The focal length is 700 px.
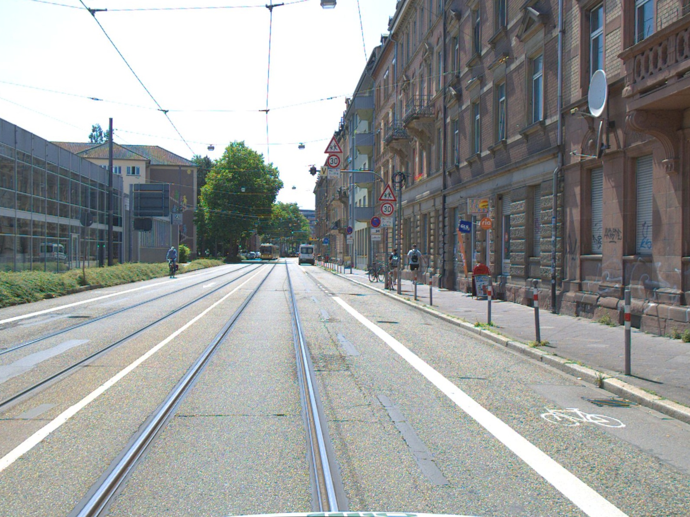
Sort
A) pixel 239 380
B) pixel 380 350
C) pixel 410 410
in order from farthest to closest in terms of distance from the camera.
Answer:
pixel 380 350, pixel 239 380, pixel 410 410

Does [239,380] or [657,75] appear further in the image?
[657,75]

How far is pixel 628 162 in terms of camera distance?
14619 millimetres

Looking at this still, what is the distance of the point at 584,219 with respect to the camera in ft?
54.9

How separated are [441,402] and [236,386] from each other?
2311 millimetres

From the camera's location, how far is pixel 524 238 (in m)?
20.4

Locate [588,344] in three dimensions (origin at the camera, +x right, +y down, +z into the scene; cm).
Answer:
(405, 136, 1174)

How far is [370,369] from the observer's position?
9043 mm

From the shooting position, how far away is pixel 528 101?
66.8ft

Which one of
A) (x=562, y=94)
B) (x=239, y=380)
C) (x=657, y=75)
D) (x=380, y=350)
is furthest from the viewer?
(x=562, y=94)

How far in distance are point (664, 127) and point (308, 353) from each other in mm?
7475

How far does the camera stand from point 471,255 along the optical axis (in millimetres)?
27033

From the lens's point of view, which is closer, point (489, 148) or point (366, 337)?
point (366, 337)

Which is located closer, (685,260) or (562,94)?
(685,260)

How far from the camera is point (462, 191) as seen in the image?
1092 inches

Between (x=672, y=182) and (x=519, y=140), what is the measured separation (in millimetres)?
8461

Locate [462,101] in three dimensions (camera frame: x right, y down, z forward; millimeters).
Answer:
(4677, -5975, 27860)

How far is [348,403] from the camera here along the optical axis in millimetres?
7046

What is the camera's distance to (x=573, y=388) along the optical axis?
28.1ft

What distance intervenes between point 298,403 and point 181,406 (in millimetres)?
1176

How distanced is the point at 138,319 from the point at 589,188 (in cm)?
1079

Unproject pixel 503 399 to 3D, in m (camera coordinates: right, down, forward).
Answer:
(1.75, 1.48, 7.76)

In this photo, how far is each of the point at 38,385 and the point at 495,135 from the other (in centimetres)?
1870
